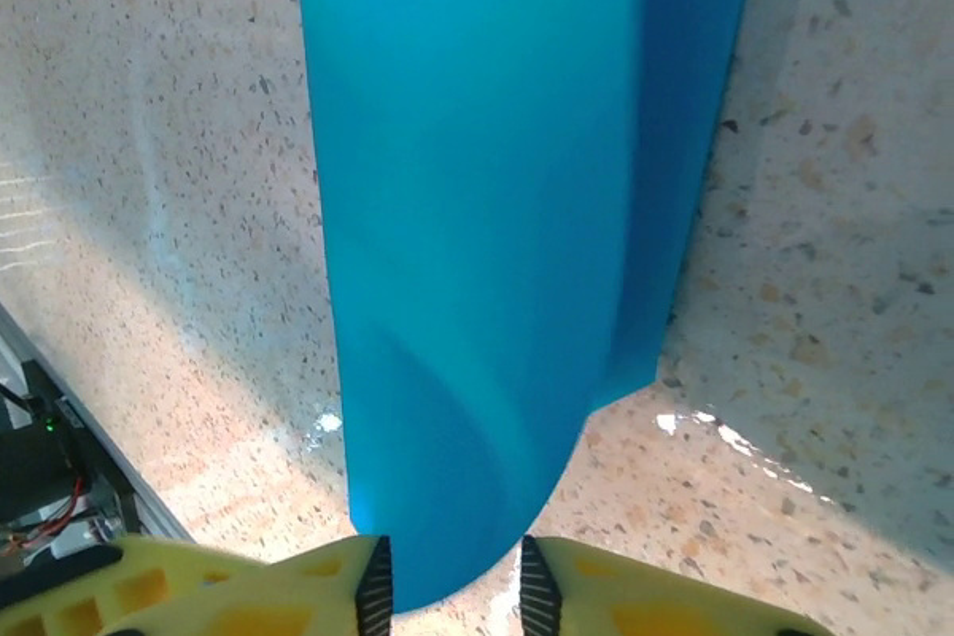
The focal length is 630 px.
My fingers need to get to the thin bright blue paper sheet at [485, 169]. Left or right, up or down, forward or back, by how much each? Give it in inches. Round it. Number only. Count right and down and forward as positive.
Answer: (0, -2, 2)
